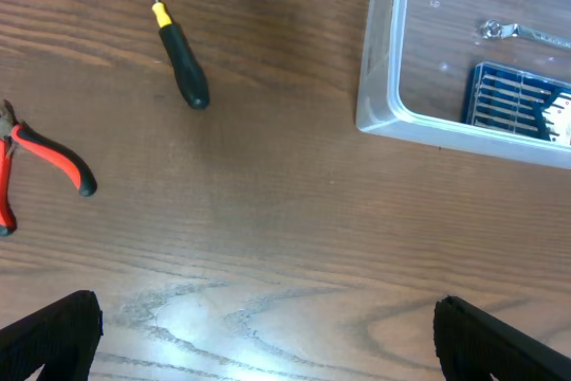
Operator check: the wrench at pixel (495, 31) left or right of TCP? Right
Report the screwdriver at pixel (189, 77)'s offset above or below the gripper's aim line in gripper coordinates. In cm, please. 3.0 cm up
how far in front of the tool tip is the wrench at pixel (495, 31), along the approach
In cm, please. Approximately 31.7 cm
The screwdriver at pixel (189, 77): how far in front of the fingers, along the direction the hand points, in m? Approximately 0.241 m
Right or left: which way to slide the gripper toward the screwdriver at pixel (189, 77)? Left
